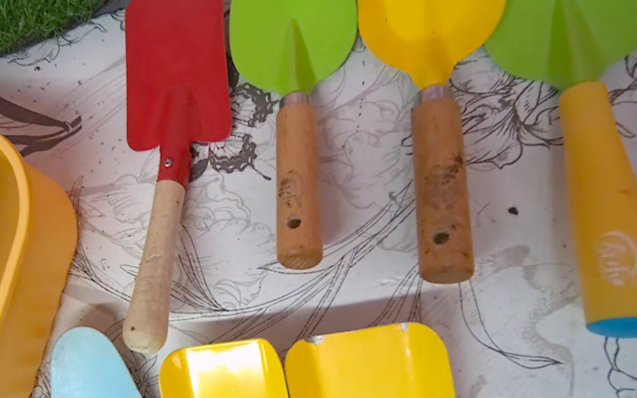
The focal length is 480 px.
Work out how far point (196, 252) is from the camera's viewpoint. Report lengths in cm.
26.6
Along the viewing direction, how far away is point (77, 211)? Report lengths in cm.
28.1
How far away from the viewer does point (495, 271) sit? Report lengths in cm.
24.9
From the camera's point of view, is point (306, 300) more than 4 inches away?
yes
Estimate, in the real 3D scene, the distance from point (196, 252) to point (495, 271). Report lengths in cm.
15.1
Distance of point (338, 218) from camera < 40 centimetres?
yes
